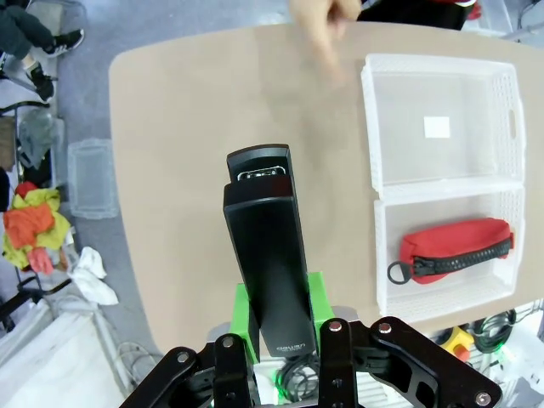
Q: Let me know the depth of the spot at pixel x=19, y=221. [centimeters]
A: About 115.5 centimeters.
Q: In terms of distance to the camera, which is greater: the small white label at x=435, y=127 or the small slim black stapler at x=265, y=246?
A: The small white label lies farther out.
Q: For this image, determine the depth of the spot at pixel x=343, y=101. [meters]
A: The spot at pixel x=343, y=101 sits about 0.465 meters away.
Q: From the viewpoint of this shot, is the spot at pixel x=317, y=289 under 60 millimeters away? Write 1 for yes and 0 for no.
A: 0
